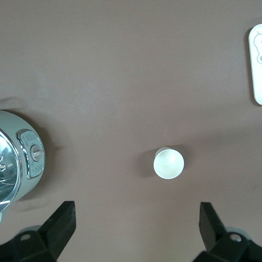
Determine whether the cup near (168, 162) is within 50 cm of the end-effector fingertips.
Yes.

